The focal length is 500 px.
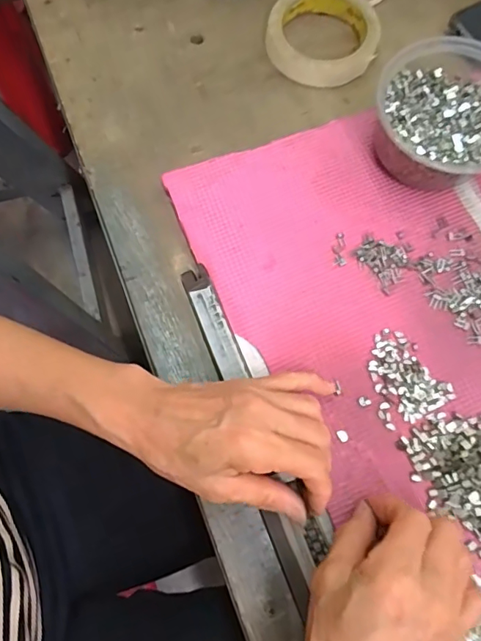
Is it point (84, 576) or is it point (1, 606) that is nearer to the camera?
point (1, 606)

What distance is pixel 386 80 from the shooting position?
0.386m

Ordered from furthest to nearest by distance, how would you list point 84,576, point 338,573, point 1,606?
point 84,576, point 1,606, point 338,573

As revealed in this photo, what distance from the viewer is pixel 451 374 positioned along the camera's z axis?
1.261 ft

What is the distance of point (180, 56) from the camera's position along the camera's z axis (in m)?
0.452

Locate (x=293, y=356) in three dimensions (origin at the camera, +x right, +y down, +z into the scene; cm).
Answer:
(3.6, 2.6, 37.5)

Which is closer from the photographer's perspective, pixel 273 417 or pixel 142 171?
pixel 273 417

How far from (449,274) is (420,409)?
10.9 cm

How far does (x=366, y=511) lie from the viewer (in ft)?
1.086

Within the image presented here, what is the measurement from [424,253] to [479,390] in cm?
11.1

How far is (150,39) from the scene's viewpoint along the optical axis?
1.484ft

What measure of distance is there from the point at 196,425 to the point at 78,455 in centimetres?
28.9

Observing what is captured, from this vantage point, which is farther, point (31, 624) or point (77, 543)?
point (77, 543)

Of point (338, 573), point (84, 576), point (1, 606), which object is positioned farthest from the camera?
point (84, 576)

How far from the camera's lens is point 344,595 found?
0.920 ft

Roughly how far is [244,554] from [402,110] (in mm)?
342

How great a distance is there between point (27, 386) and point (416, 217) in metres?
0.324

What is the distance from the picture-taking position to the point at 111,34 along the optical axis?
0.455 metres

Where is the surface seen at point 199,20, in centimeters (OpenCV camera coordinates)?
(-4.2, -28.6, 46.9)

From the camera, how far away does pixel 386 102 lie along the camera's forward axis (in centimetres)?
38.4

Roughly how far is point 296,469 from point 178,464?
0.228 feet

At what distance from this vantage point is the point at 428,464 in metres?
0.362

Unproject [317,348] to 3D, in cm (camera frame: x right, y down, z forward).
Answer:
(5.3, 2.0, 37.9)
